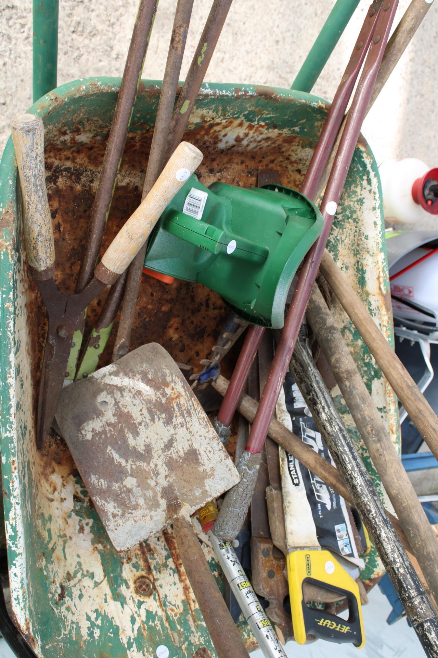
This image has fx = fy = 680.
Q: Okay, the point at (172, 382) versus the cracked wooden grip located at (34, 191): which one's closer to the camera?
A: cracked wooden grip located at (34, 191)
Q: What's the camera's distance to the wooden tool shaft located at (302, 452) (cm)? Number only.
A: 103.0
Q: If you measured straight from the green plastic tool housing located at (236, 243) to the point at (172, 382) with a ruler, what would you get (cm)? Number only.
A: 22.9
